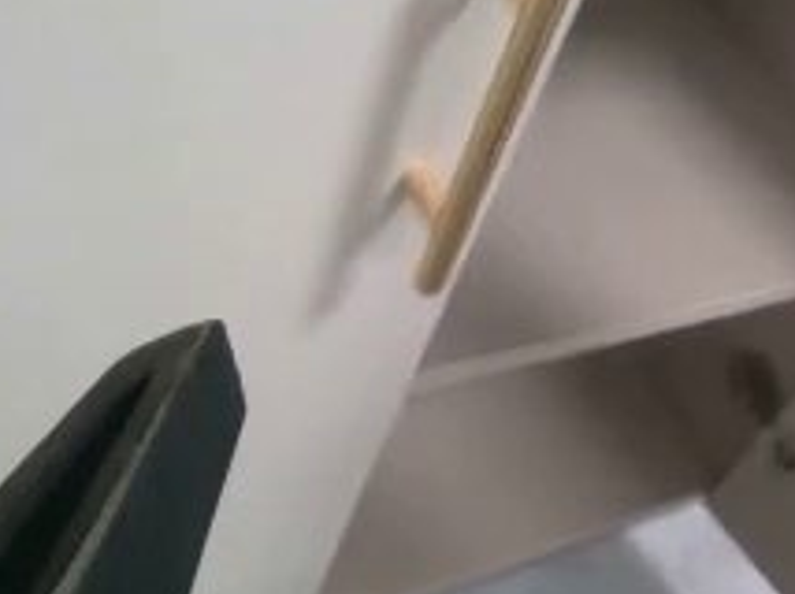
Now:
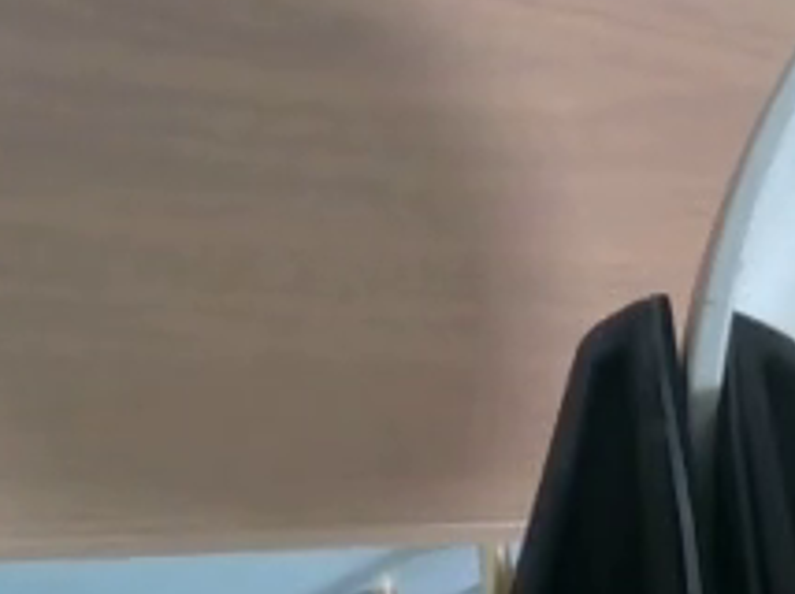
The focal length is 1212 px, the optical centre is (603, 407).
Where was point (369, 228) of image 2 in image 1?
out of view
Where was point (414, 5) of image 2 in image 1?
out of view
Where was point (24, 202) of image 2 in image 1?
out of view
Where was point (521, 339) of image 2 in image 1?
out of view
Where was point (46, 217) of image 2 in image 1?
out of view
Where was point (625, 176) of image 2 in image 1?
out of view
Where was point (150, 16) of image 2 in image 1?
out of view
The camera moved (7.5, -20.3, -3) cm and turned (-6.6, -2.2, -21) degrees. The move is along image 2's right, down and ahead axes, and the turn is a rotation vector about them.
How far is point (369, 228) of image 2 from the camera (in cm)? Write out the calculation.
Same point in image 1: out of view, so can't triangulate
Estimated depth ~ 22.6 cm
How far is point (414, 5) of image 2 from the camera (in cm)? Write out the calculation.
Same point in image 1: out of view, so can't triangulate
Estimated depth ~ 25.1 cm
